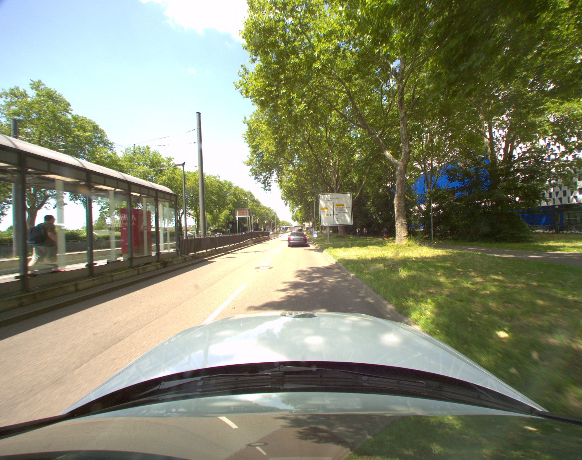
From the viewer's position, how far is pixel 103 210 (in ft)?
114

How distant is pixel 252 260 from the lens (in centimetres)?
1138

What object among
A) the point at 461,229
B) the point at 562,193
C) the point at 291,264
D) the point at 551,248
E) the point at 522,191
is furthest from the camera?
the point at 562,193

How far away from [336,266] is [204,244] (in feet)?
25.7

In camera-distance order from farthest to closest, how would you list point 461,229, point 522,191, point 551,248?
1. point 461,229
2. point 522,191
3. point 551,248

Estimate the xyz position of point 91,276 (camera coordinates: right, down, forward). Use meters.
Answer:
(-5.44, 1.25, 5.81)

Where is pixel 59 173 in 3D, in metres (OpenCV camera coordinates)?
(-5.53, -1.28, 5.12)

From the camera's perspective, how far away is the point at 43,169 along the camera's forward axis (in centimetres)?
484

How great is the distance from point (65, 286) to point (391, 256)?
1061 centimetres

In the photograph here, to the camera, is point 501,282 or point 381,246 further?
point 381,246

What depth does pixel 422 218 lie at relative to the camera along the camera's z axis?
26840 mm

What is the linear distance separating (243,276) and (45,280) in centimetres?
457

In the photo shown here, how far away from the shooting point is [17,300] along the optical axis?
13.6 ft

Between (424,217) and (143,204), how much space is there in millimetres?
33171

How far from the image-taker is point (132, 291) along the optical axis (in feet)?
18.8

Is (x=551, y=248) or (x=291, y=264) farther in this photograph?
(x=551, y=248)

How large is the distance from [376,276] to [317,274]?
2092 mm

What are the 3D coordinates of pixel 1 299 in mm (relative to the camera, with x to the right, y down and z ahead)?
(-5381, 1285, 3998)

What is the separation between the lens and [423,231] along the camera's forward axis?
27614 mm

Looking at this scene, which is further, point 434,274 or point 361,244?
point 361,244

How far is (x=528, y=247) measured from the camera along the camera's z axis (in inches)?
535

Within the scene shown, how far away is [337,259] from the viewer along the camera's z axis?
10106mm

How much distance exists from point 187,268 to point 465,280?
960 cm
